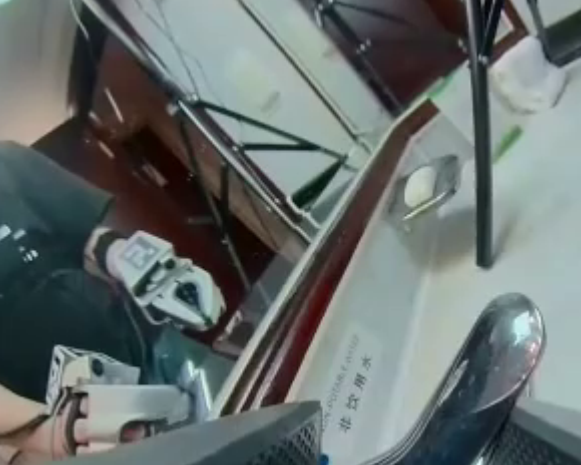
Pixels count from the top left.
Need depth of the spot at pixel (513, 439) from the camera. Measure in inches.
2.6 inches.

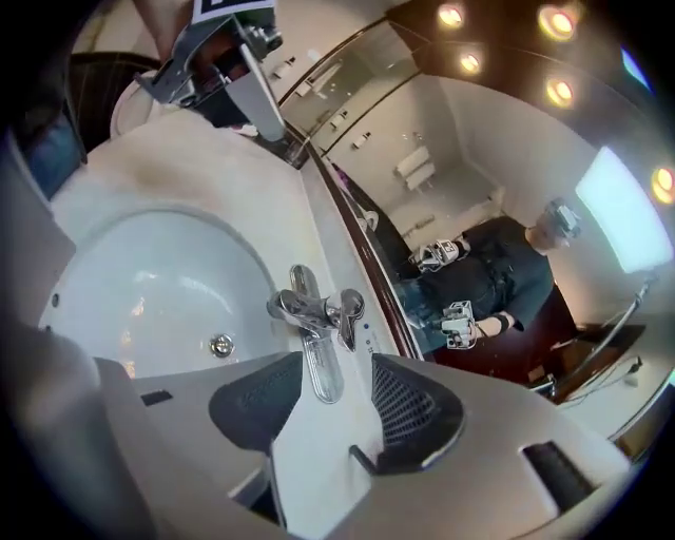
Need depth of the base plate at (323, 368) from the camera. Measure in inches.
9.6 inches.

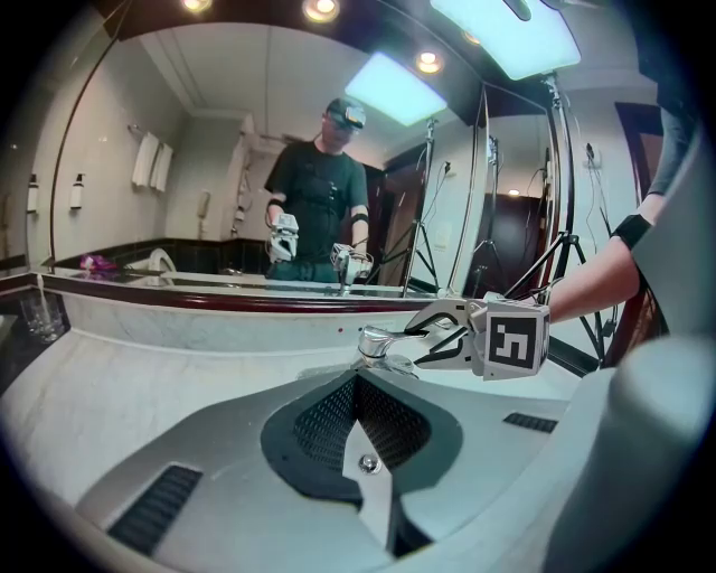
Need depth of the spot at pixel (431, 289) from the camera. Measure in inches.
39.6 inches.

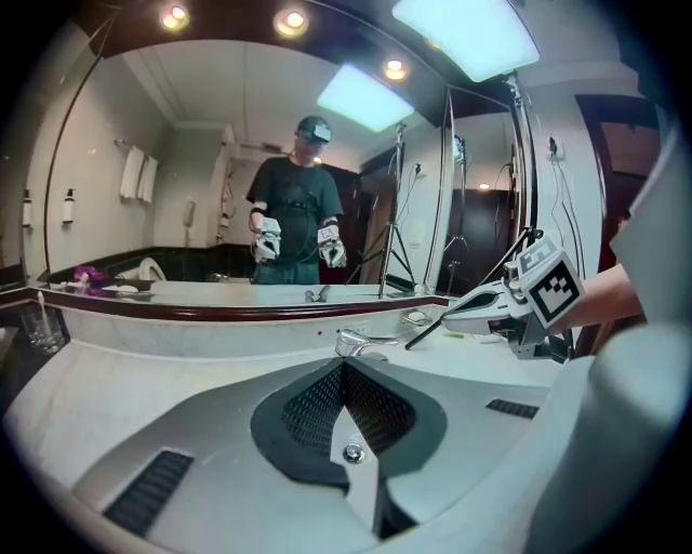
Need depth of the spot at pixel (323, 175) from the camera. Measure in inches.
34.7 inches.

